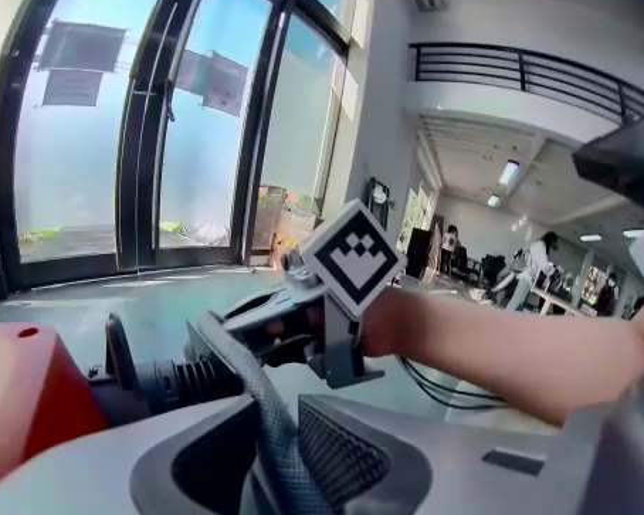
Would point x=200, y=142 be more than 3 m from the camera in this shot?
nope
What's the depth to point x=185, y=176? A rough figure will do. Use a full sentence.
The distance between the lens and point x=185, y=176 is 1.3 m.
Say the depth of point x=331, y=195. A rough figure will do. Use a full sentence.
From the lens, point x=331, y=195 is about 2.6 m away.
